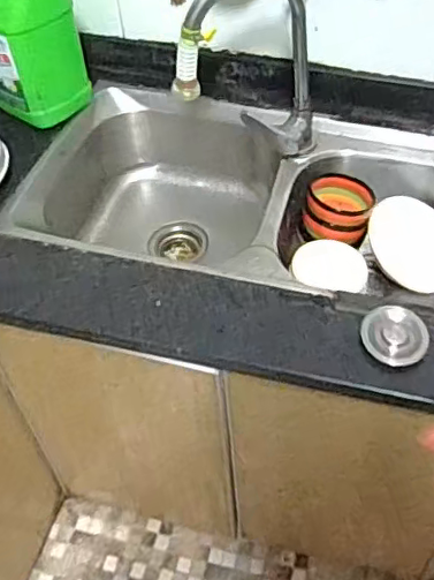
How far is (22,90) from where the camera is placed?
3.467 feet

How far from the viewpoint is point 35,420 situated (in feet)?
4.079

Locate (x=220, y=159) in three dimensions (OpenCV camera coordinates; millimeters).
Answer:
(7, -253, 1231)

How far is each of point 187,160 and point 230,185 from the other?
0.335 feet

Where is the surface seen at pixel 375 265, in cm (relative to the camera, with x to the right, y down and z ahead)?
(26.5, -4.2, 106.7)

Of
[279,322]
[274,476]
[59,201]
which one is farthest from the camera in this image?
[274,476]

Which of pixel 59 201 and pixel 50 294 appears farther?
pixel 59 201

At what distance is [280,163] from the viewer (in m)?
1.109

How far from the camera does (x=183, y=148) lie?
1.265 metres

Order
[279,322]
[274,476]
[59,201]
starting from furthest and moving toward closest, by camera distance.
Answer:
[274,476] > [59,201] > [279,322]

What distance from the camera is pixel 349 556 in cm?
144.8

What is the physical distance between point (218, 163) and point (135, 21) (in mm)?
306

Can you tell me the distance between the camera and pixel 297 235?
3.672 ft

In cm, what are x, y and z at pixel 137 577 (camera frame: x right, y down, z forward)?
(-15.2, 56.7, 149.5)

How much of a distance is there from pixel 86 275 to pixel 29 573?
0.835 metres

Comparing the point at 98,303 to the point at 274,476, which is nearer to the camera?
the point at 98,303

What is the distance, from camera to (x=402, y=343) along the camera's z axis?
33.03 inches

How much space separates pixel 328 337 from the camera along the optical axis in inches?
34.00

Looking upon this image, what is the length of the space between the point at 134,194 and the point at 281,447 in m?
0.629

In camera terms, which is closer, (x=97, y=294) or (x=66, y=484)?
(x=97, y=294)

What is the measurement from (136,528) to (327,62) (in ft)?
3.490

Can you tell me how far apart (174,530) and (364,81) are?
3.359 feet

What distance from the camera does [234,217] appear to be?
4.115 ft
